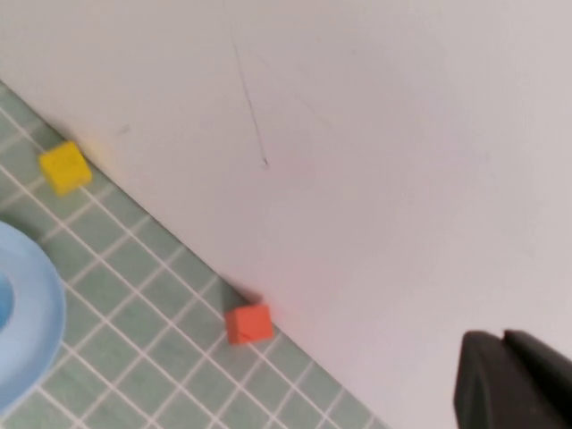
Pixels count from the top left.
the spot at pixel (x=266, y=232) depth estimate: 46 centimeters
nearer the camera, the spot at pixel (x=269, y=349) or the spot at pixel (x=389, y=148): The spot at pixel (x=389, y=148)
the spot at pixel (x=325, y=341) depth (from camera): 54 centimeters
